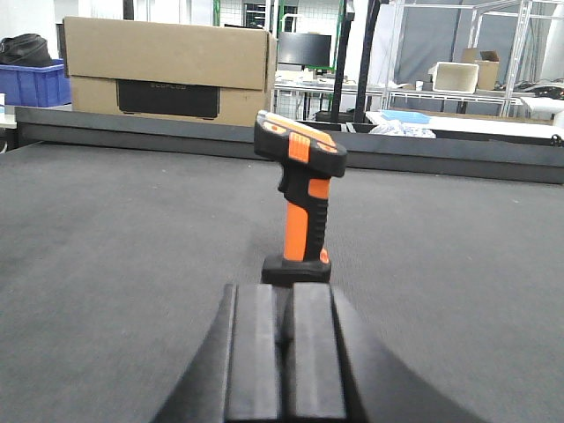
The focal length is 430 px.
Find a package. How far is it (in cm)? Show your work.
Pixel: (167, 70)
Edge pixels: (66, 64), (273, 79)
Apparent span = √((273 − 66)² + (79 − 64)²) = 208 px
True span ≈ 47.9 cm
Depth = focal length × true span / apparent span = 430 × 47.9 / 208 = 99.0 cm
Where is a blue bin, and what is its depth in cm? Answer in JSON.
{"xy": [38, 87], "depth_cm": 166.1}
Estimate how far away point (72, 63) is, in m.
1.012
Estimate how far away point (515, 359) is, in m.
0.377
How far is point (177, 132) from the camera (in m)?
1.029
